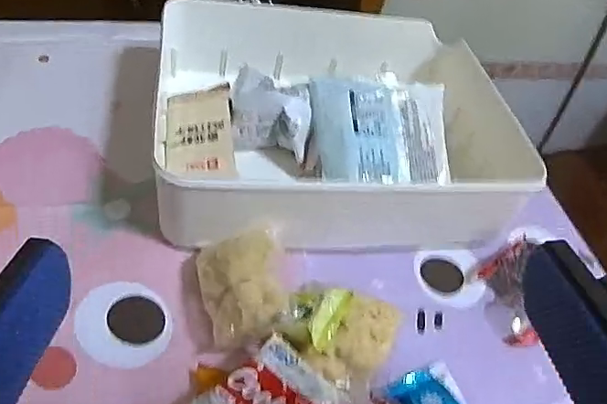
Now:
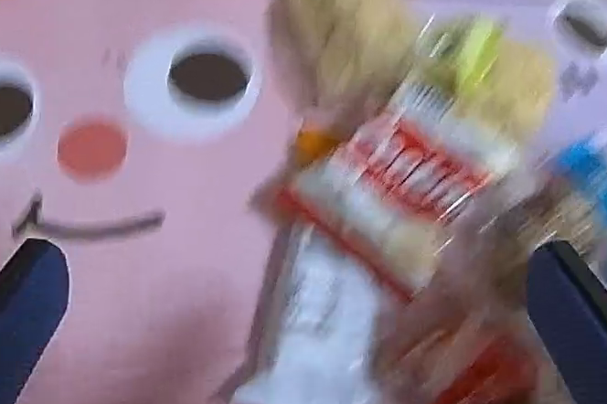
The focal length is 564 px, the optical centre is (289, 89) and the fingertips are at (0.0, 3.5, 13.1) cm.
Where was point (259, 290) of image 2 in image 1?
out of view
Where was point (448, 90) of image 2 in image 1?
[300, 348]
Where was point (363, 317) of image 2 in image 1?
out of view
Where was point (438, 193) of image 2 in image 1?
out of view
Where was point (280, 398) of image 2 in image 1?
out of view
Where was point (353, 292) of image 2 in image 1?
out of view
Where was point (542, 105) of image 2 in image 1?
[385, 347]
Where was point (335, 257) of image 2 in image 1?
out of view
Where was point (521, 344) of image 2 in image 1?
out of view
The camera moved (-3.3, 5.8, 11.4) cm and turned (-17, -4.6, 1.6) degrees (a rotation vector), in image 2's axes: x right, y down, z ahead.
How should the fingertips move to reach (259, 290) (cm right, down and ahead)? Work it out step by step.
Match in image 1: out of view, so can't triangulate
Estimated depth ≈ 22.6 cm
Right of the camera ≈ -1.2 cm
Down from the camera ≈ 8.5 cm
From the fingertips = (right, down, depth) - fingertips = (-1.2, 8.5, 22.6) - (0.0, 3.5, 13.1) = (-1.2, 5.0, 9.5) cm
If I closed now, would that point be between the fingertips? no
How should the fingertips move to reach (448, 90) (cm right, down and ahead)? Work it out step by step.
Match in image 1: (300, 348)
Lens distortion: noticeable, but triangulation still works here
Without the rotation = (300, 348) rotated by (17, 4.6, -1.6) degrees = (347, 165)
Shift in x = 347 - 448 = -101 px
Pixels from centre = 347 - 289 = 58 px
Depth = (focal length · move right - pixels from centre · move ahead) / shift = (564 · (-3.3) - 58 · 11.4) / (-101) = (-1861.2 - 661.2) / (-101) = -2522.4 / (-101) = 25.0 cm
Right of the camera ≈ 7.3 cm
Down from the camera ≈ 0.1 cm
From the fingertips = (right, down, depth) - fingertips = (7.3, 0.1, 25.0) - (0.0, 3.5, 13.1) = (7.3, -3.4, 11.9) cm
If I closed now, would that point be between the fingertips? no
